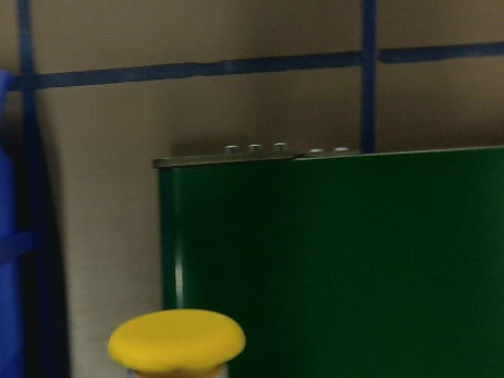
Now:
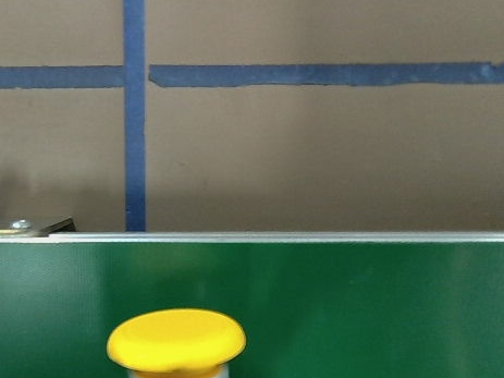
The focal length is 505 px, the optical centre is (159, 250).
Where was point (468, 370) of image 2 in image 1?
out of view
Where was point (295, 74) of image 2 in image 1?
[477, 50]
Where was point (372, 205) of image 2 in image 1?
out of view
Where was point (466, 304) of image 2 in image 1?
out of view
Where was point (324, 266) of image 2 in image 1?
out of view
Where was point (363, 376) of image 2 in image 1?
out of view
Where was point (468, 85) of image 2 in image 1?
out of view
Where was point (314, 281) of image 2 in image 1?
out of view
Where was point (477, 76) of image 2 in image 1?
out of view
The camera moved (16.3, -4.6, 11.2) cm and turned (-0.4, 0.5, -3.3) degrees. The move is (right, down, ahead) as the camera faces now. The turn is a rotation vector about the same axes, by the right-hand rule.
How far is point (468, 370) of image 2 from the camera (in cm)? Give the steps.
In image 1: out of view, so can't triangulate
Depth ≈ 19.0 cm
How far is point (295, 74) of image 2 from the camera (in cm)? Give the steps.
In image 1: (477, 50)
Lens distortion: small
Corrected for the turn = (477, 50) rotated by (0.4, -0.5, 3.3) degrees = (483, 66)
Shift in x = 483 − 295 = 188 px
Pixels from centre = 483 − 159 = 324 px
Depth = (focal length × move right − pixels from centre × move ahead) / shift = (505 × 16.3 − 324 × 11.2) / 188 = (8231.5 − 3628.8) / 188 = 4602.7 / 188 = 24.5 cm
